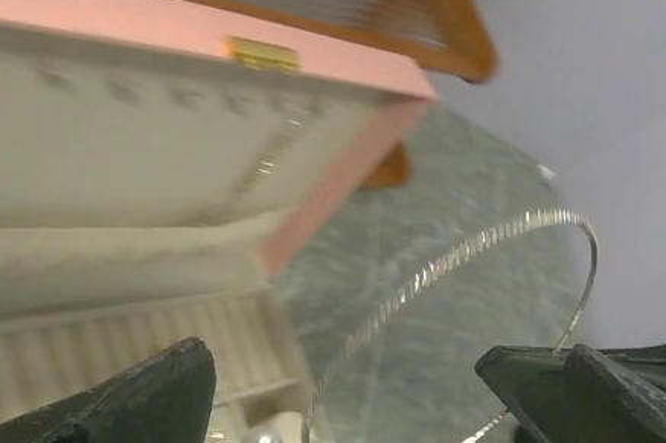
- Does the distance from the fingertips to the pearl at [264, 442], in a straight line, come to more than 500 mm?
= no
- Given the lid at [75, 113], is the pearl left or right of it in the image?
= right
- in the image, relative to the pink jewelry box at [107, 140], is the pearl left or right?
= right
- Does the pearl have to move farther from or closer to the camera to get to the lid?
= closer
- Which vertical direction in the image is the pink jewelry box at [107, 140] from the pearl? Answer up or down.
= up
